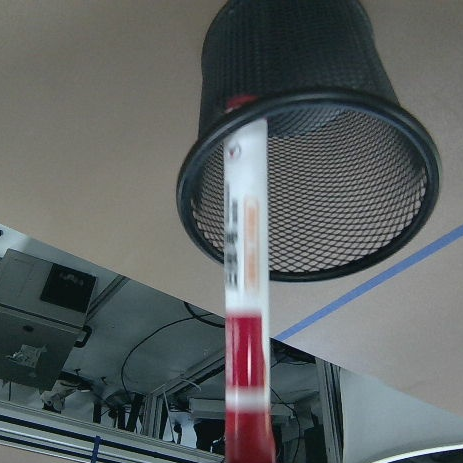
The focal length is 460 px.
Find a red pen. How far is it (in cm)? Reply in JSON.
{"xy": [244, 300], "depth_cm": 13.1}
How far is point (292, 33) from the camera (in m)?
0.17
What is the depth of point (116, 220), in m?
0.33
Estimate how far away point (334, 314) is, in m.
0.41
